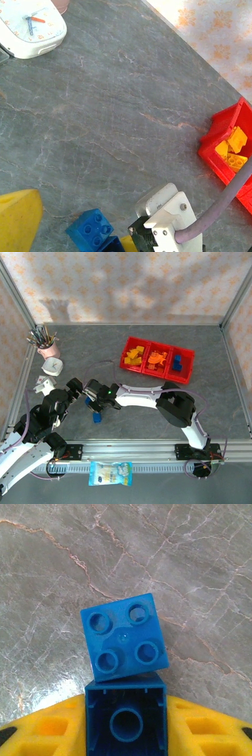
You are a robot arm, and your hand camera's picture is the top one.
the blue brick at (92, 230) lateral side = Left.
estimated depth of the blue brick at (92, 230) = 233 mm.
